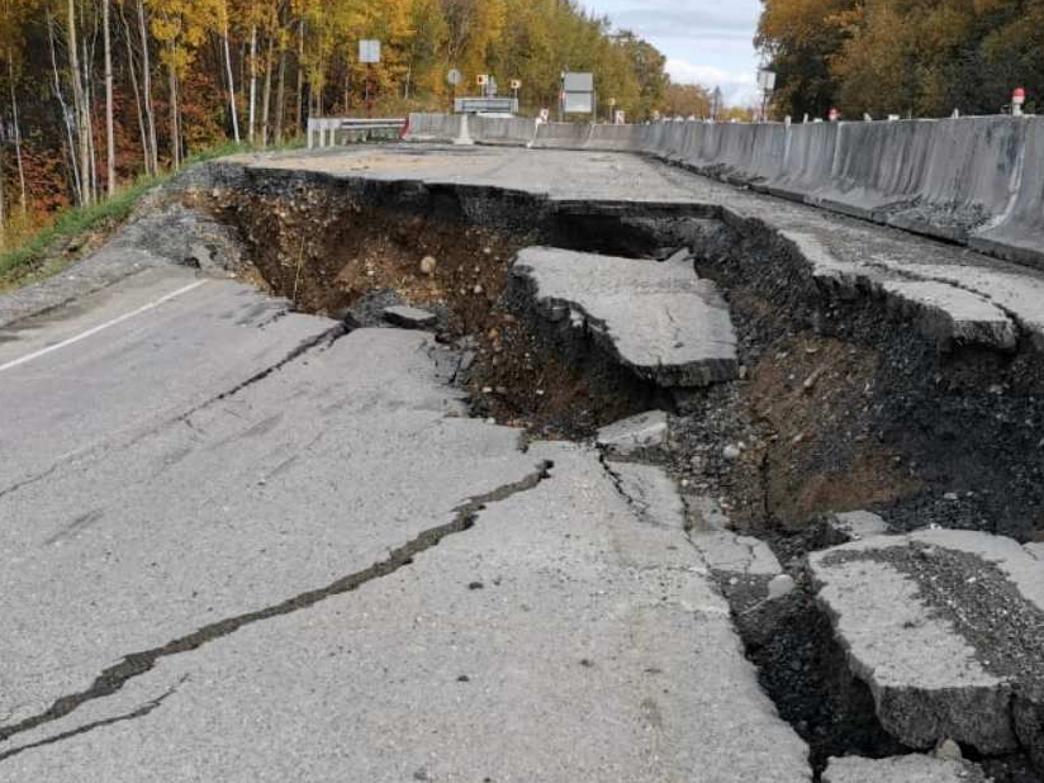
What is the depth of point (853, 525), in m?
6.236
